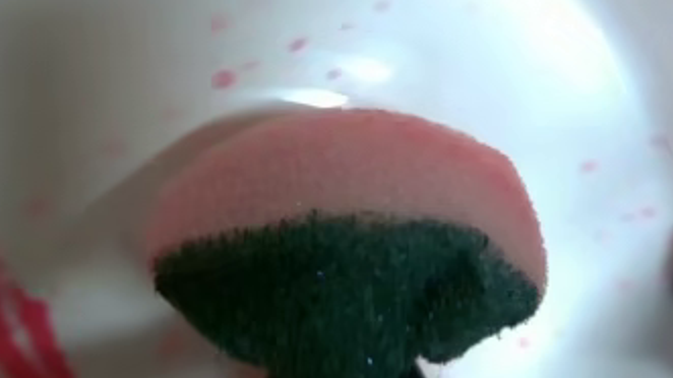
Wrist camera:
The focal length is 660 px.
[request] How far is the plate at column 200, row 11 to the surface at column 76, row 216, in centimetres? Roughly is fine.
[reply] 4 centimetres
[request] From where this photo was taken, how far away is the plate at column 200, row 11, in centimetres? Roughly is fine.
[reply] 11 centimetres
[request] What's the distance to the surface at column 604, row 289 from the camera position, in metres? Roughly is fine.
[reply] 0.13 metres
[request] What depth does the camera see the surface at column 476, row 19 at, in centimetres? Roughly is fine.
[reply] 12 centimetres
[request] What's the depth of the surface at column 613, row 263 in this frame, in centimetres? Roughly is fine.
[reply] 13 centimetres
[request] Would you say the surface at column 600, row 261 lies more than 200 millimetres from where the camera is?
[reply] nope
